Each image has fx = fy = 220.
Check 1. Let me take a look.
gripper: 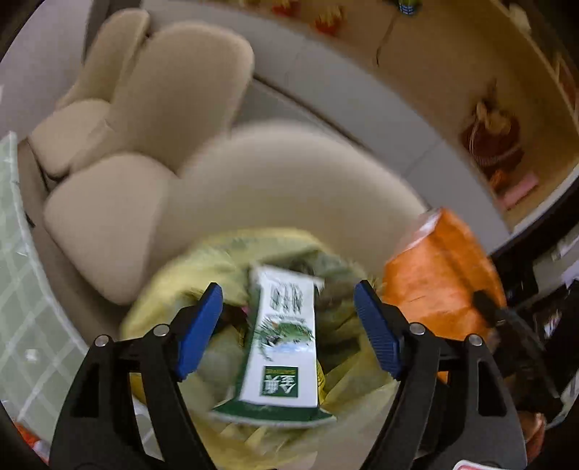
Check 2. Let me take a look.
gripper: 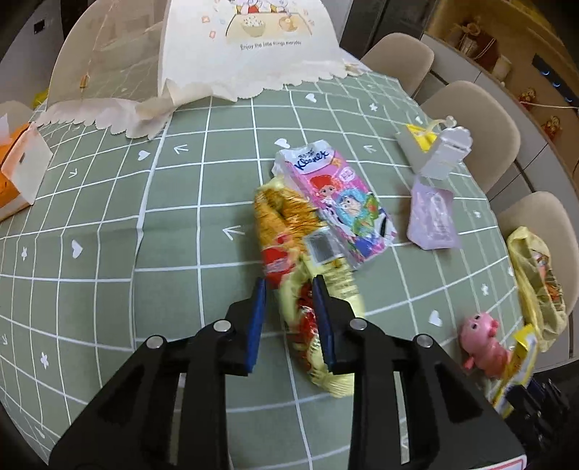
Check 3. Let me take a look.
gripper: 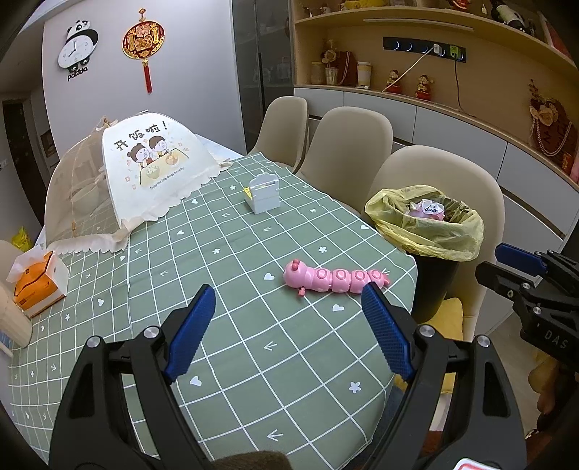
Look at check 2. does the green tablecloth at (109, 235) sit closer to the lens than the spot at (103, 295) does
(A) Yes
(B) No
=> B
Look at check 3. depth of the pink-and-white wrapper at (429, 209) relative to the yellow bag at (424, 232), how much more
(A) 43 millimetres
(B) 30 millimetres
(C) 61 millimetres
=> C
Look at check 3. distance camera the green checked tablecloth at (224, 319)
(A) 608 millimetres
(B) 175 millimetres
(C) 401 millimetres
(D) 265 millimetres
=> D
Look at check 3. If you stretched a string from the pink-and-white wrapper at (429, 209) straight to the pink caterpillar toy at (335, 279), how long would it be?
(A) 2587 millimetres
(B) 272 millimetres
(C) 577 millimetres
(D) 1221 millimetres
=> B
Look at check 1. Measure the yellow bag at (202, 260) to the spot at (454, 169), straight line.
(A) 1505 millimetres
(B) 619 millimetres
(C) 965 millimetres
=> B
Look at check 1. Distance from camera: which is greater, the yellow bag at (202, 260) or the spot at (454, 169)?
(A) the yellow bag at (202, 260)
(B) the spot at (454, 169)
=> B
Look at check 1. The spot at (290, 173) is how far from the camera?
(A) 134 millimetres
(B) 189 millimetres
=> B
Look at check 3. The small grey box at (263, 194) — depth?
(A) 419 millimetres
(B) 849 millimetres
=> A
